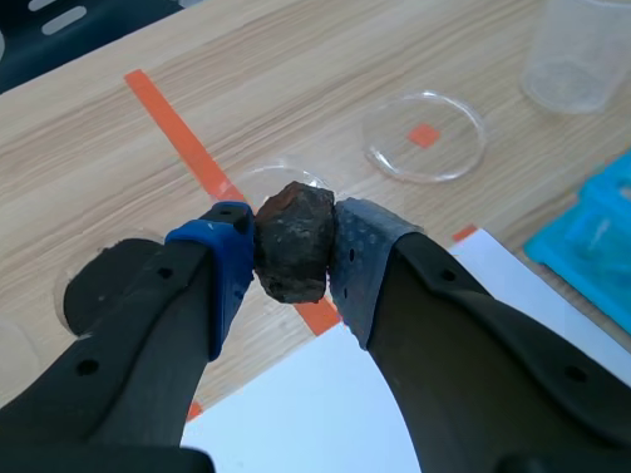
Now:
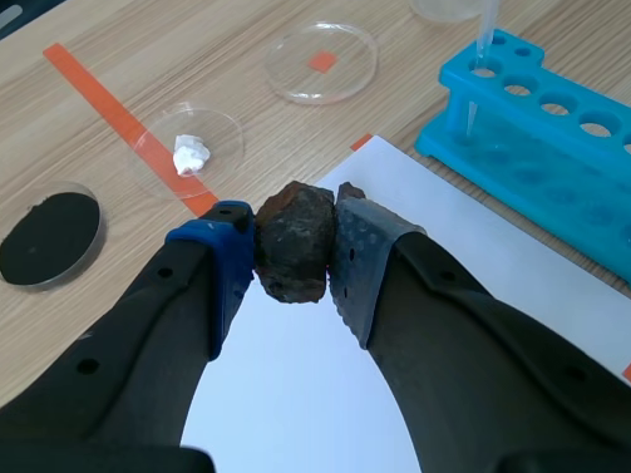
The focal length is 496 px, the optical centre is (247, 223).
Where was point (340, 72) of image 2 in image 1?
[443, 149]
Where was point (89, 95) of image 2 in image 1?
[171, 133]
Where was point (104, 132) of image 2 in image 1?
[184, 177]
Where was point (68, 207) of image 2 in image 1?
[141, 255]
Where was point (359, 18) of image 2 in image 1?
[464, 91]
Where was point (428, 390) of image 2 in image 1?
on the gripper
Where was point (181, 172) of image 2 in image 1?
hidden
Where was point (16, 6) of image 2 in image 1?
[81, 8]
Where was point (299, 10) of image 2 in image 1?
[399, 73]
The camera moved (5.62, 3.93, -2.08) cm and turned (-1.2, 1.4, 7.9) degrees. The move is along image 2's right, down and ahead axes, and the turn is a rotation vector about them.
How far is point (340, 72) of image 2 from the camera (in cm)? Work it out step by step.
Match in image 1: (443, 149)
Lens distortion: small
Without the rotation = (443, 149) rotated by (1.2, -1.4, -7.9) degrees = (417, 114)
Parallax in x = 417 - 340 = 77 px
Pixels from centre = 417 - 247 = 170 px
Depth = (focal length · move right - pixels from centre · move ahead) / parallax = (496 · 5.62 - 170 · (-2.08)) / 77 = (2787.52 - (-353.6)) / 77 = 3141.12 / 77 = 40.8 cm
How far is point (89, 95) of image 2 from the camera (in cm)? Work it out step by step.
Match in image 1: (171, 133)
Lens distortion: small
Without the rotation = (171, 133) rotated by (1.2, -1.4, -7.9) degrees = (146, 134)
Parallax in x = 146 - 89 = 57 px
Pixels from centre = 146 - 247 = -101 px
Depth = (focal length · move right - pixels from centre · move ahead) / parallax = (496 · 5.62 - (-101) · (-2.08)) / 57 = (2787.52 - 210.08) / 57 = 2577.44 / 57 = 45.2 cm
